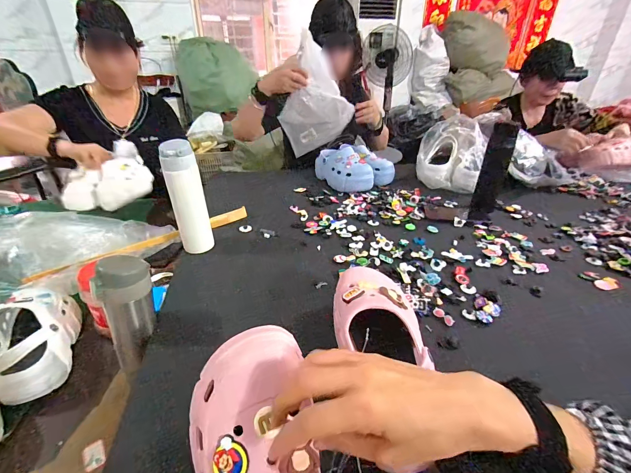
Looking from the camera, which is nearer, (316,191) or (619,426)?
(619,426)

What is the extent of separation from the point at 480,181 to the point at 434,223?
0.21 metres

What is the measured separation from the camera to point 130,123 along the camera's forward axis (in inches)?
45.10

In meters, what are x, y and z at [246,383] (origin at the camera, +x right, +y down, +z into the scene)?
(-0.058, 0.125, 0.259)

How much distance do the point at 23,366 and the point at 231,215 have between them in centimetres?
46.2

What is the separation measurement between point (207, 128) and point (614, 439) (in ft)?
9.08

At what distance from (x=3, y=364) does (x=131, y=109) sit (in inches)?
38.97

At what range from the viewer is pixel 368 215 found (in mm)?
809

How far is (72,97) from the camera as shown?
1048mm

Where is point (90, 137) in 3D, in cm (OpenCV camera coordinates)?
(-81.4, -35.8, 110.2)

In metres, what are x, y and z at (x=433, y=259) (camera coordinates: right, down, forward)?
(0.244, 0.048, 0.634)

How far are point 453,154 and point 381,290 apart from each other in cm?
76.7

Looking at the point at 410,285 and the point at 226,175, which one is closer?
the point at 410,285

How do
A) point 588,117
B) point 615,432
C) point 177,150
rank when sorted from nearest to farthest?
point 615,432
point 177,150
point 588,117

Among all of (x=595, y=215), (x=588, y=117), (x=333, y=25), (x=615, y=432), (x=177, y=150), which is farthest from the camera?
(x=588, y=117)

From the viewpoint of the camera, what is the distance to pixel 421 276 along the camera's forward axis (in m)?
0.57

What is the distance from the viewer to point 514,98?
1352 millimetres

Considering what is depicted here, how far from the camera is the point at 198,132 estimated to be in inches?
100.67

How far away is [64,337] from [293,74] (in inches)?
32.98

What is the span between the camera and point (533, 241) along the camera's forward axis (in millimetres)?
706

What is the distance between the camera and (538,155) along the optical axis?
0.92 metres

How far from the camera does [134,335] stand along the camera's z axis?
0.46 m

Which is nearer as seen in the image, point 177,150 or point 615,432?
point 615,432
